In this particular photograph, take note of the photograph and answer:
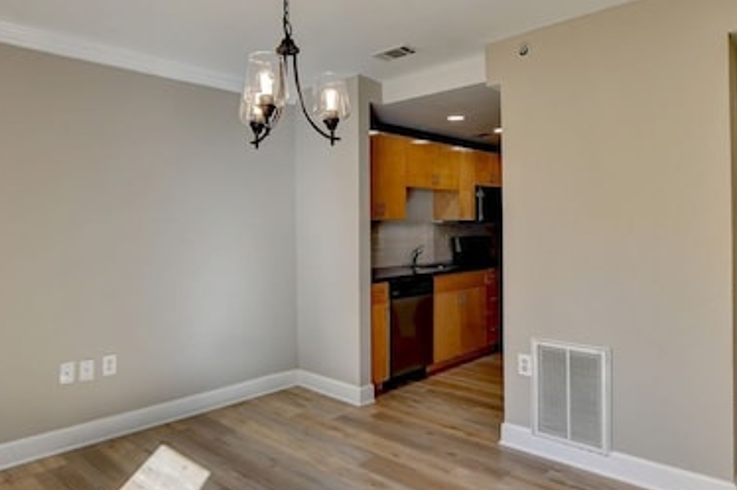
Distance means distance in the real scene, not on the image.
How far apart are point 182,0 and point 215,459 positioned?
2639 millimetres

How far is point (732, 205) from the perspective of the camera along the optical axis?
268 centimetres

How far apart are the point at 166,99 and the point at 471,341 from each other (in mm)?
3787

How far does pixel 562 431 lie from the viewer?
10.5 feet

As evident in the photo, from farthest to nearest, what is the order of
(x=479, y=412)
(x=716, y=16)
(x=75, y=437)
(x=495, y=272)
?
1. (x=495, y=272)
2. (x=479, y=412)
3. (x=75, y=437)
4. (x=716, y=16)

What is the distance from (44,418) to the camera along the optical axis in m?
3.03

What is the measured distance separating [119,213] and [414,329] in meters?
2.68

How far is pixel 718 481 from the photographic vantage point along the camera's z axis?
2704mm

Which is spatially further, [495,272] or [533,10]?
[495,272]

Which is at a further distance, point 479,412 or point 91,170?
point 479,412

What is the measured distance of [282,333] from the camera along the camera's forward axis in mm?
4395

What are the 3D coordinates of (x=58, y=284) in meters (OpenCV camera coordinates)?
(-1.98, 0.25, 3.08)

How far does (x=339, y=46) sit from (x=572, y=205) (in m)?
1.79

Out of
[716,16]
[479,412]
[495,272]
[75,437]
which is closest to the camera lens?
[716,16]

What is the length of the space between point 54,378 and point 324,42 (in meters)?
2.76

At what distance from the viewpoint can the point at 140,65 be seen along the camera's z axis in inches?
134

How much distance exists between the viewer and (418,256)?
18.6 ft

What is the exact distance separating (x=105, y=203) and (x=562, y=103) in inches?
117

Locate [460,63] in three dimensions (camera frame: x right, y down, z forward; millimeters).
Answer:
(637, -1309, 3728)

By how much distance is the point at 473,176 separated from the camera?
5.77m

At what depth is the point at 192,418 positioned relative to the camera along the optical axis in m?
3.69

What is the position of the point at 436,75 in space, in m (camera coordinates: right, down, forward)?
(0.49, -1.28, 3.89)

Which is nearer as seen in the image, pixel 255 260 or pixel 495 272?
pixel 255 260
